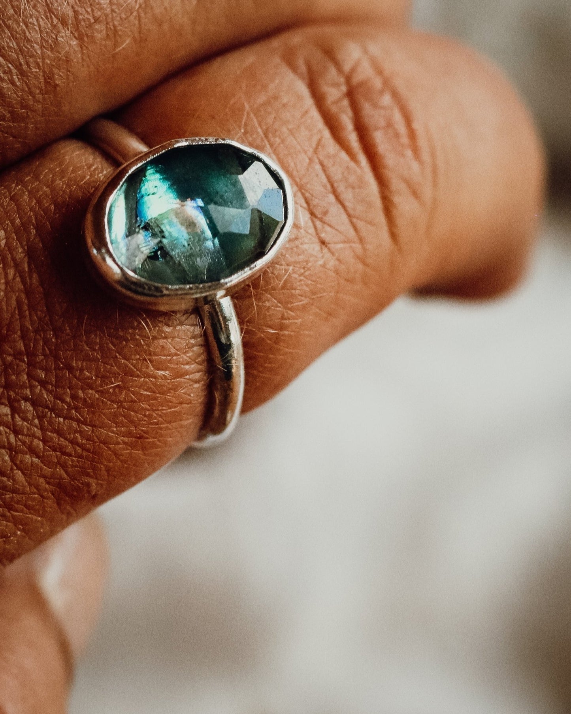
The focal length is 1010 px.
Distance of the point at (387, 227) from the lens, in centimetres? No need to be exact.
8 centimetres

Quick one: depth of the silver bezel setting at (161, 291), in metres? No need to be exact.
0.06 metres

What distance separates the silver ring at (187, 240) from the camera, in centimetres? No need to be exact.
6 centimetres

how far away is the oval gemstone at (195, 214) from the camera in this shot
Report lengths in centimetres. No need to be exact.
6 centimetres

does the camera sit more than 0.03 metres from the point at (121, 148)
yes

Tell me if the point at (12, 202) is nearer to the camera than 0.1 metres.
yes

